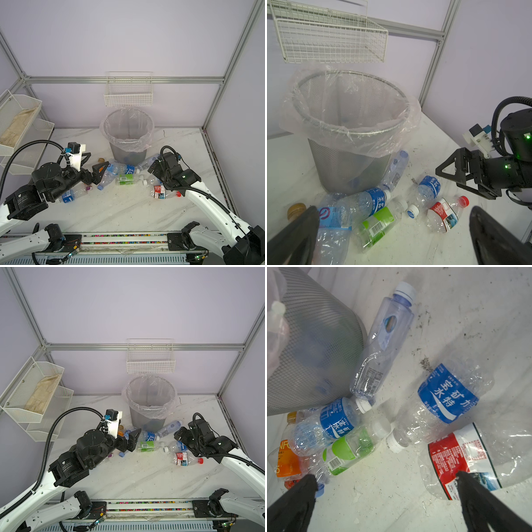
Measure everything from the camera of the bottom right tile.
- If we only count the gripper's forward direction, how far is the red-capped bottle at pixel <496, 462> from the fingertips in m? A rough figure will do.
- Around 0.05 m forward.
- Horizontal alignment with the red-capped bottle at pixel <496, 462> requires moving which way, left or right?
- My answer: right.
